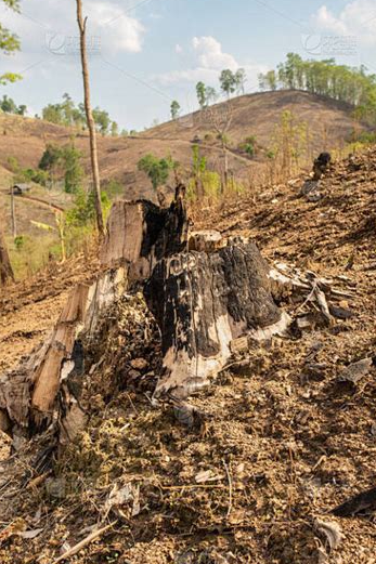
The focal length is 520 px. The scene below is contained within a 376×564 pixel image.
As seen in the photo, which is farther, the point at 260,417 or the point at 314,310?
the point at 314,310

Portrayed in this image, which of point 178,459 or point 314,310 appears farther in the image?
point 314,310

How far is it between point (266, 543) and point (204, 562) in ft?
0.66

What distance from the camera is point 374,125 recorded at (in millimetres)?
66089

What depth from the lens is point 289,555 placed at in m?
1.55

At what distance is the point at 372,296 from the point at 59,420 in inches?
66.6

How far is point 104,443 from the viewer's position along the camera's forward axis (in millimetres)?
2181

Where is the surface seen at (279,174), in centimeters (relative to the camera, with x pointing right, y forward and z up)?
(167, 933, 197)

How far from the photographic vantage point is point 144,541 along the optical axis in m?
1.76

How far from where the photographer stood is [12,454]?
2.64 meters

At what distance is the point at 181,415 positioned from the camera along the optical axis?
217cm

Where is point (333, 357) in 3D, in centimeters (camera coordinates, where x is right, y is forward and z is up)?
(65, 232, -34)

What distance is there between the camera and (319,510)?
165 centimetres

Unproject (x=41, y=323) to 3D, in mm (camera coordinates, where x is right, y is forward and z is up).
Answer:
(-1799, 6422, -502)

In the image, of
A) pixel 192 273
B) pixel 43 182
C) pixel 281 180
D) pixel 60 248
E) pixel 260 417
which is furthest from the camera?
pixel 43 182

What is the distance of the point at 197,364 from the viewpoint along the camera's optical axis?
2391 millimetres

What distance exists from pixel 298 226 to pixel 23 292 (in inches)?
204

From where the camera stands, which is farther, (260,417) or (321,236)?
(321,236)

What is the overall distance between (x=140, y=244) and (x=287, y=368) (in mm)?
1156

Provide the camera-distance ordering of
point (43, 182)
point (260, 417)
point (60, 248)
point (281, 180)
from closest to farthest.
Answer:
1. point (260, 417)
2. point (281, 180)
3. point (60, 248)
4. point (43, 182)

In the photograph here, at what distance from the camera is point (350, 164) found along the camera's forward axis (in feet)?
20.9

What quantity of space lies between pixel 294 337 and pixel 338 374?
0.39m

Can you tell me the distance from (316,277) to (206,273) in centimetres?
67
